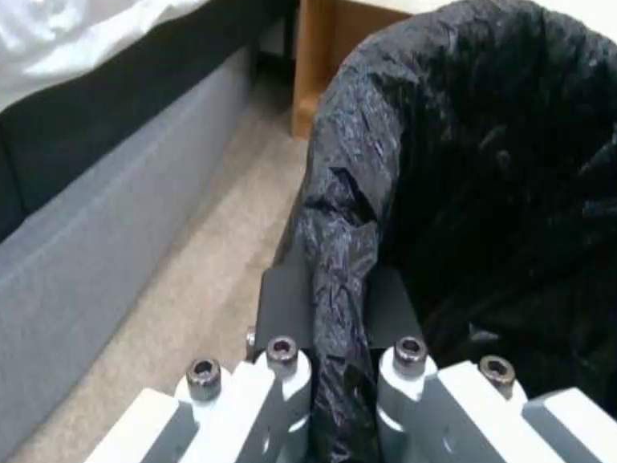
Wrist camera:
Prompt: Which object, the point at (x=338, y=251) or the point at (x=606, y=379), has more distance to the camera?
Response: the point at (x=606, y=379)

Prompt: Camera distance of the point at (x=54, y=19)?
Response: 14.3 in

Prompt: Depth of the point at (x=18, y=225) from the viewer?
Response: 16.5 in

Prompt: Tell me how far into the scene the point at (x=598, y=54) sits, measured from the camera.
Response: 6.8 in

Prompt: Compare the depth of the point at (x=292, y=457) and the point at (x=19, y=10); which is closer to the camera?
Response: the point at (x=292, y=457)

